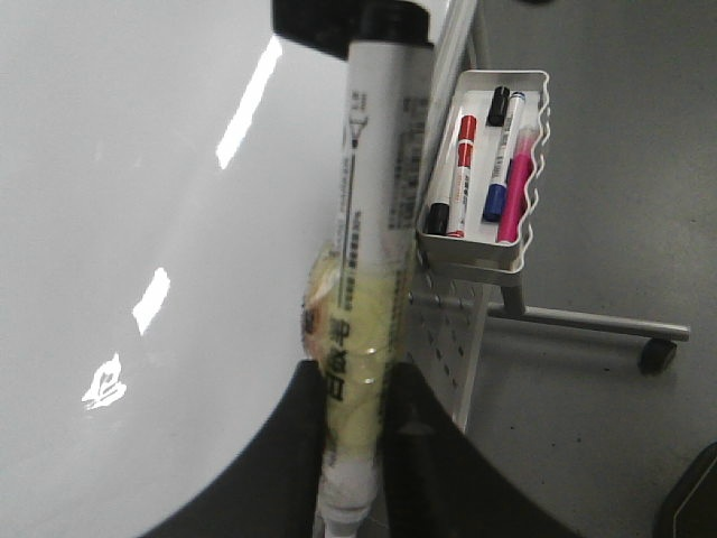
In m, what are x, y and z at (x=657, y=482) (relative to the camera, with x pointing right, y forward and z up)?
(0.512, 0.959, -0.405)

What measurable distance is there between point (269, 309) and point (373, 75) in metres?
0.185

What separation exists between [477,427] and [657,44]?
108.8 centimetres

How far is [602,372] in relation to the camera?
1.072m

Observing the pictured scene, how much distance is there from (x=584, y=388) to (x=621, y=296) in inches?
8.16

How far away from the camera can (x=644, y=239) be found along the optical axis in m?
1.175

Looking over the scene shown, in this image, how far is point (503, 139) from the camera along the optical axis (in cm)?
48.5

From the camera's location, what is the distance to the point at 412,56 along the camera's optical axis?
95 mm

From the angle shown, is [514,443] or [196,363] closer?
[196,363]

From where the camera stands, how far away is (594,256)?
1.187 metres

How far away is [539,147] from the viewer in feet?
1.559

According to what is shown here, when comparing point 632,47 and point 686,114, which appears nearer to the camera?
point 686,114

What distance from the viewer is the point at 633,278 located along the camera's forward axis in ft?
3.743

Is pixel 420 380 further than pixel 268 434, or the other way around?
pixel 420 380

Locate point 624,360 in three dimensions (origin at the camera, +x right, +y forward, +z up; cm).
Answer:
(51.1, 107.3, -21.9)

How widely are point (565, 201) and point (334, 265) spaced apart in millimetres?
1262

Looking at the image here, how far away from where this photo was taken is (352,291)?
108mm

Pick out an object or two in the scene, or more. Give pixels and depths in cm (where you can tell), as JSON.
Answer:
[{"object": "marker", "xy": [376, 191], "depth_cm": 10.1}, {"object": "white tray", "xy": [476, 252], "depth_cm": 44.8}, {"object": "board", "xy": [112, 169]}]
